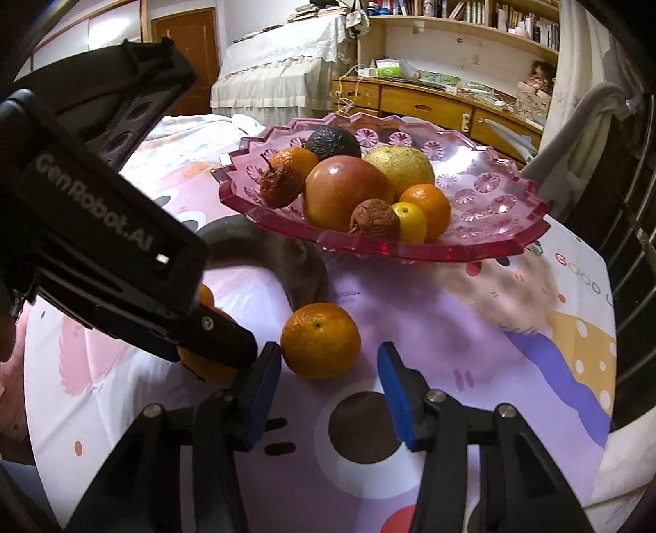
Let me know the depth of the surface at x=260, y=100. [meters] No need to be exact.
1.43 meters
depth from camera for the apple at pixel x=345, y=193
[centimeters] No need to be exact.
15 centimeters
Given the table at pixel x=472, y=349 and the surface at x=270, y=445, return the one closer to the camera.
the surface at x=270, y=445
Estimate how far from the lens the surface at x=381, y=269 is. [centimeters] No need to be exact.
18 centimeters
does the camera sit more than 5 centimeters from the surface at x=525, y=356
yes
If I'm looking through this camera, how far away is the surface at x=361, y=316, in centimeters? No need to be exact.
16 centimeters
